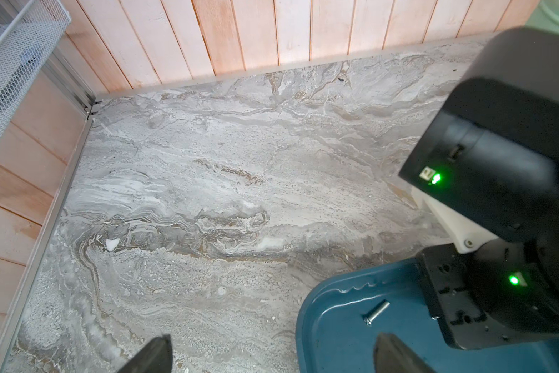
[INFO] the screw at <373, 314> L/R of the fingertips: right
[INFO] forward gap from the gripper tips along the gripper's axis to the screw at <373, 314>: 11.9 centimetres
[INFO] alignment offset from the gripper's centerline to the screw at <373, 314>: 10.7 centimetres to the right / 12.5 centimetres down
